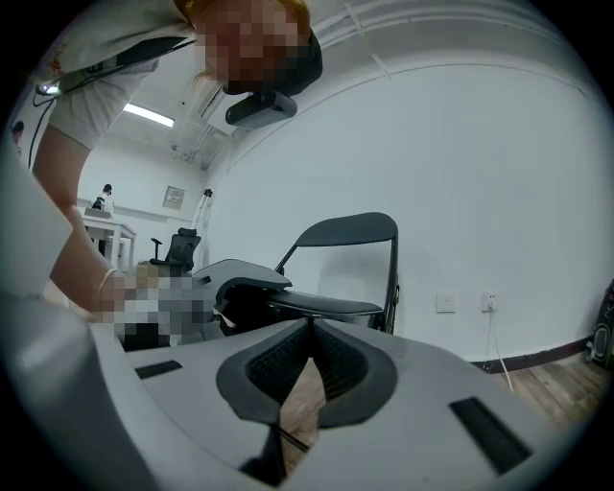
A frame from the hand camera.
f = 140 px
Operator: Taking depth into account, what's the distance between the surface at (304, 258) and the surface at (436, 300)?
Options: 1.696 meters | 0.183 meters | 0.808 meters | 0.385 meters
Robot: 0.808 meters
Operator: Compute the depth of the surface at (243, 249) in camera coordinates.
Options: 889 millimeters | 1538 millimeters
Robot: 1538 millimeters
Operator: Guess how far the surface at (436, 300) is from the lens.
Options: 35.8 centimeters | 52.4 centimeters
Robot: 52.4 centimeters
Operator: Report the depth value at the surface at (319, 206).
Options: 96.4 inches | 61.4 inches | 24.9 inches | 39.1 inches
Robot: 39.1 inches
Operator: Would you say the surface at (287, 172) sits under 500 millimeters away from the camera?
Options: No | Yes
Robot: No
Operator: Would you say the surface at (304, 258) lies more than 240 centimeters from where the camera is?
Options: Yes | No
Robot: No
